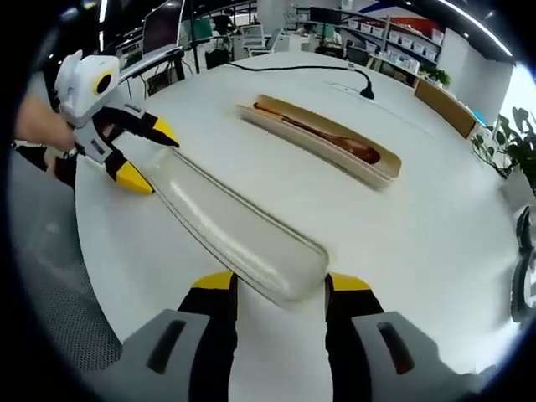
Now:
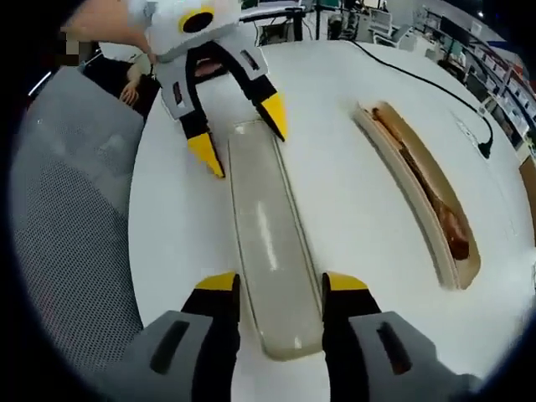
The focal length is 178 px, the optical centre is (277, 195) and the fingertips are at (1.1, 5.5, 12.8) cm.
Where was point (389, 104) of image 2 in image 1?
[263, 94]
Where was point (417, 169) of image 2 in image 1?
[302, 124]
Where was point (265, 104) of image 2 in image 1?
[155, 127]
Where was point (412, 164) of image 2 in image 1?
[297, 123]
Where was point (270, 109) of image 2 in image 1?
[161, 128]
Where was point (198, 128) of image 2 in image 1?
[119, 163]
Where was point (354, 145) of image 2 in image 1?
[247, 134]
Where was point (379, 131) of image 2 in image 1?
[262, 114]
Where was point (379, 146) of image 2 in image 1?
[268, 126]
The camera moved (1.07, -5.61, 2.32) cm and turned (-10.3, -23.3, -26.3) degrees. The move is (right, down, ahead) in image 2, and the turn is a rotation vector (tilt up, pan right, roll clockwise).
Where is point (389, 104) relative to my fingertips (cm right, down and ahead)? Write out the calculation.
In image 1: (263, 94)
Lens distortion: too large to triangulate
Depth ≈ 17.0 cm
Right of the camera ≈ 14.2 cm
Down from the camera ≈ -11.6 cm
Offset = (right, down, depth) − fingertips = (14.2, -11.6, 17.0) − (1.1, 5.5, 12.8) = (13.1, -17.1, 4.2) cm
Would the fingertips close on that exact spot? no
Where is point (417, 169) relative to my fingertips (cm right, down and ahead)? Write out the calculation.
In image 1: (302, 124)
Lens distortion: significant, but it mostly cancels in the depth
Corrected for the turn = (302, 124) rotated by (10.3, 23.3, 26.3) degrees = (440, 109)
Disparity in y = 109 − 169 = -60 px
Pixels from centre = 109 − 195 = -86 px
Depth = (focal length × move down − pixels from centre × move ahead) ÷ disparity = (178 × (-5.61) − (-86) × 2.32) ÷ (-60) = (-998.58 − (-199.52)) ÷ (-60) = -799.06 ÷ (-60) = 13.3 cm
Right of the camera ≈ 13.8 cm
Down from the camera ≈ -2.6 cm
Offset = (right, down, depth) − fingertips = (13.8, -2.6, 13.3) − (1.1, 5.5, 12.8) = (12.7, -8.1, 0.5) cm
Would the fingertips close on that exact spot? no
